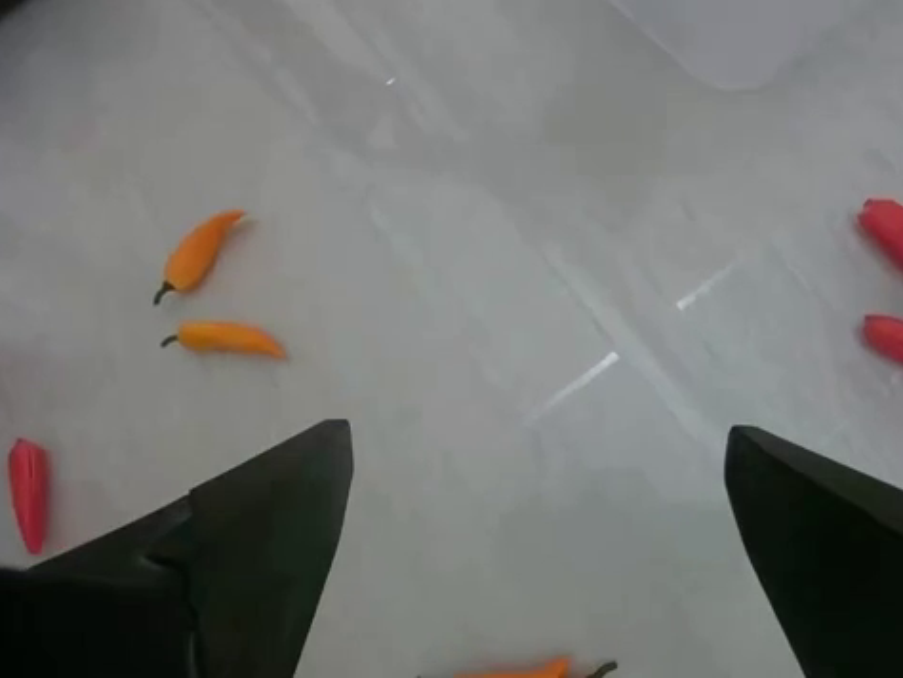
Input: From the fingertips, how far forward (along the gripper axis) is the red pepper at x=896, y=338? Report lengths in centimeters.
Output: About 13.6 cm
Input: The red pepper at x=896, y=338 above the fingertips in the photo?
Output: Yes
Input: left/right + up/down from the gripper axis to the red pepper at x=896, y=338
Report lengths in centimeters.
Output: 15.3 cm right / 3.1 cm down
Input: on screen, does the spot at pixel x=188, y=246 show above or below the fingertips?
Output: Above
